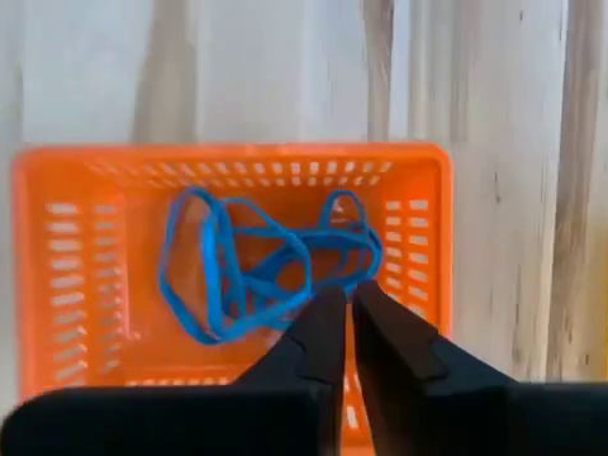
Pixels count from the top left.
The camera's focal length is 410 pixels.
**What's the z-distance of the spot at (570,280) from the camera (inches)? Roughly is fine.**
8 in

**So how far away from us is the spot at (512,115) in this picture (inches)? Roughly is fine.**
8 in

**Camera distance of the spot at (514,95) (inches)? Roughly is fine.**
8 in

